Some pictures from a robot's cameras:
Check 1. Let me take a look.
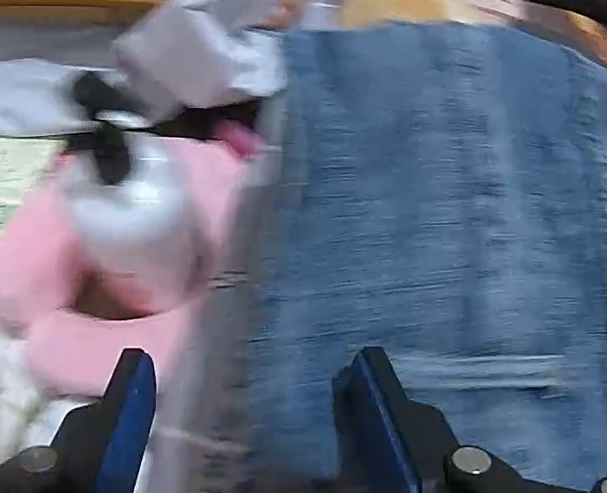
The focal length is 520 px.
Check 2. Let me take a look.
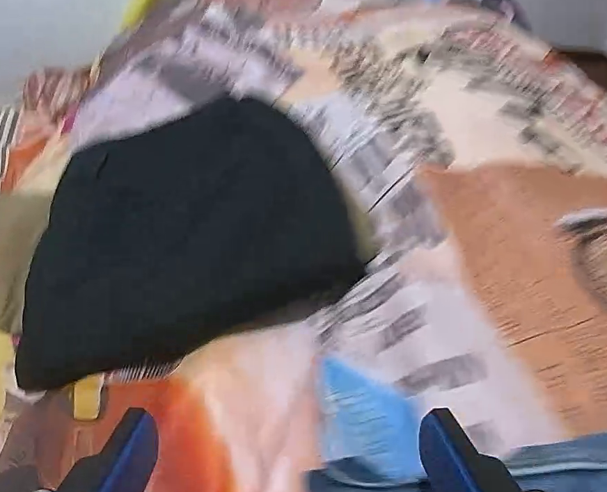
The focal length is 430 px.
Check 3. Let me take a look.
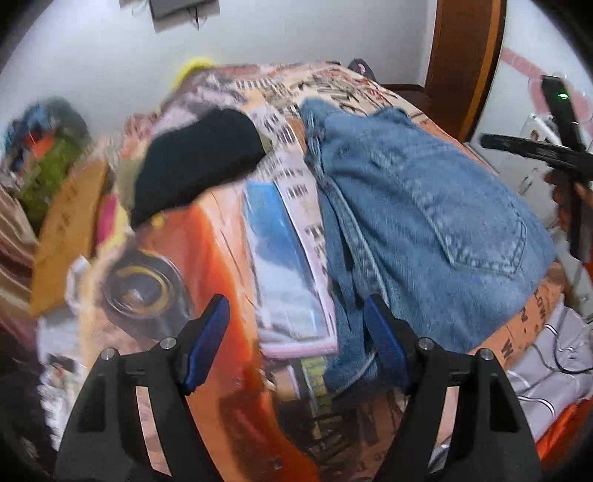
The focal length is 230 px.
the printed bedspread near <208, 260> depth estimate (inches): 9.7
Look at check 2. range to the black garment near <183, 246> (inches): 10.5
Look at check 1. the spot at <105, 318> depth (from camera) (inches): 12.5
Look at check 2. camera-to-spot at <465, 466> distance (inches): 3.1
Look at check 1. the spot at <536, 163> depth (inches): 5.8
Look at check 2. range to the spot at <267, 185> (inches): 11.3
